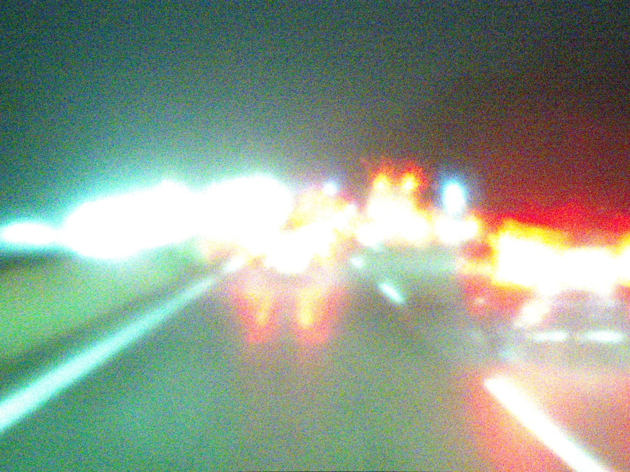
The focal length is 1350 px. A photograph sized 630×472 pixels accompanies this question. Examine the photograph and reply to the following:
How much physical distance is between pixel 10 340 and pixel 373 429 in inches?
234

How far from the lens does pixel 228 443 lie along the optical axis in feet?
30.7

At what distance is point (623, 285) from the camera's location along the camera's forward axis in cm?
1300

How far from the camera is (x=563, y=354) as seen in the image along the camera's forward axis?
42.8ft

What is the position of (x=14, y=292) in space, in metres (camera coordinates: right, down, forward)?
(-3.38, 0.63, 15.21)

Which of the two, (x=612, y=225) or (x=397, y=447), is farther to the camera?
(x=612, y=225)

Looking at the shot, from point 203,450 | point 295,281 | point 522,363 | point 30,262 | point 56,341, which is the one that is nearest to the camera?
point 203,450

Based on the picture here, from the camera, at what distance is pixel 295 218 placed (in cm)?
2851

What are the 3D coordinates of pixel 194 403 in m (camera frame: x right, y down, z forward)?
(-0.98, 1.35, 10.94)

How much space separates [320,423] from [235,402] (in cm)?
123

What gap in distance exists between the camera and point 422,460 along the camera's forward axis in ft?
28.1

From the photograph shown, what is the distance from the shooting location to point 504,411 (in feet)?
34.8

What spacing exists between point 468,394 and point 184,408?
2641mm

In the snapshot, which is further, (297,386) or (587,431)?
(297,386)

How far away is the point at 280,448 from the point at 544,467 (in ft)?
5.79

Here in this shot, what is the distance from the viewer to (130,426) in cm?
1008

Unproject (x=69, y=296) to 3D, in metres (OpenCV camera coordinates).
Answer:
(-3.30, 0.81, 18.14)

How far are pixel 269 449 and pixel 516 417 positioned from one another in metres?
2.47

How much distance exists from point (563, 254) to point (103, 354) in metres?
5.22

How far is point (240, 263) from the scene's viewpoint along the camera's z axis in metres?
28.5

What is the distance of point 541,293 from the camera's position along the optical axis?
13.1 metres

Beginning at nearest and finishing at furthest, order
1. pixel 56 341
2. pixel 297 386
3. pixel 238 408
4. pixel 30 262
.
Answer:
1. pixel 238 408
2. pixel 297 386
3. pixel 56 341
4. pixel 30 262
